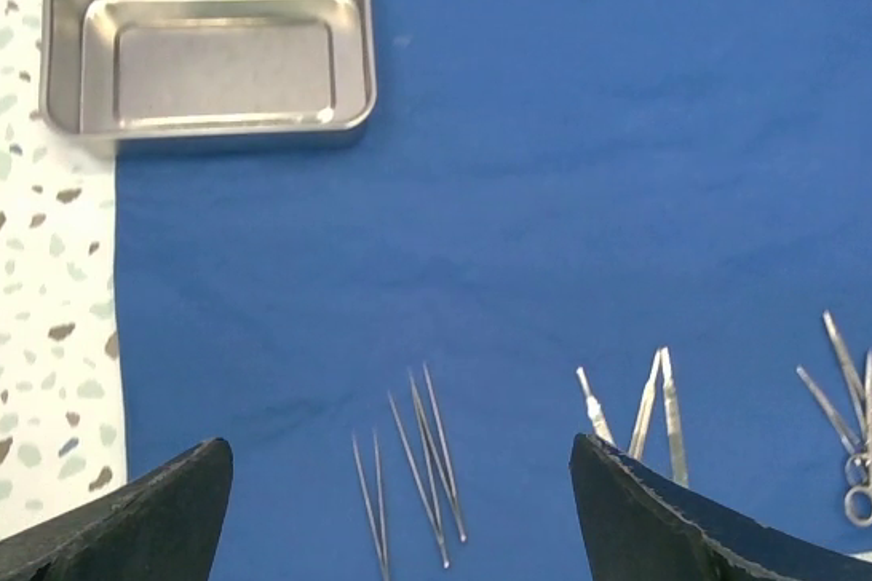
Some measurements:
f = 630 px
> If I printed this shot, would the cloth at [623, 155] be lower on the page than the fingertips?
No.
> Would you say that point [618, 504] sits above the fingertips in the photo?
No.
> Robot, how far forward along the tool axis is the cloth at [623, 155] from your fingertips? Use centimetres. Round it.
38 centimeters more.
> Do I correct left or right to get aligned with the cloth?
Right!
